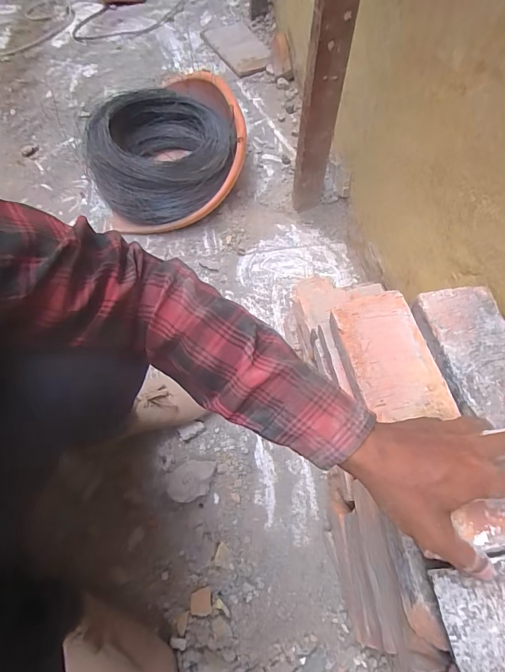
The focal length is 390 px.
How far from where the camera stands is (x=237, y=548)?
62.9 centimetres

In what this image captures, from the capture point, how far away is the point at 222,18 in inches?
61.52

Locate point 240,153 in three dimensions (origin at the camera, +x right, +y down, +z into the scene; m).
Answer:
(-0.026, -0.420, 0.890)

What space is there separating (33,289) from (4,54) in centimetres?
178.1

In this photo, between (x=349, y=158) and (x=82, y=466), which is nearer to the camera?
(x=82, y=466)

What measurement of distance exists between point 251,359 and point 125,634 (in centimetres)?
53.0

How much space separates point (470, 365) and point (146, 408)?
482 mm

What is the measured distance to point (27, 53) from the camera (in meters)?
1.50

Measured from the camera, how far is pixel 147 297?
28.6cm

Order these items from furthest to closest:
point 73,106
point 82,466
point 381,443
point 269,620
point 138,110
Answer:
point 73,106 > point 138,110 > point 82,466 > point 269,620 > point 381,443

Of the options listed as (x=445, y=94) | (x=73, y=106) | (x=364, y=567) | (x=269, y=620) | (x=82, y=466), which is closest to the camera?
(x=364, y=567)

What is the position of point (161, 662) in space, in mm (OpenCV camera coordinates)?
(-128, 459, 545)

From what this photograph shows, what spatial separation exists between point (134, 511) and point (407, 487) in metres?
0.52

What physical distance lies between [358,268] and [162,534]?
2.193 ft

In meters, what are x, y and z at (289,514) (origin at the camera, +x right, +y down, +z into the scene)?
(0.061, 0.294, 0.641)

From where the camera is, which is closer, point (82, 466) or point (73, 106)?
point (82, 466)

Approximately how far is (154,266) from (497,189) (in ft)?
1.32

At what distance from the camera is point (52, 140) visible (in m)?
1.17

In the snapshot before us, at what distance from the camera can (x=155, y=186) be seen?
2.974ft

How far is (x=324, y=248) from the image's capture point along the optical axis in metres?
0.93

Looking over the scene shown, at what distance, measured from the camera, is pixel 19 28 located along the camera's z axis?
1570 mm

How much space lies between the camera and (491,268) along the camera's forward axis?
1.534ft

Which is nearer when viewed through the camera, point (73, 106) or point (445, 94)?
point (445, 94)
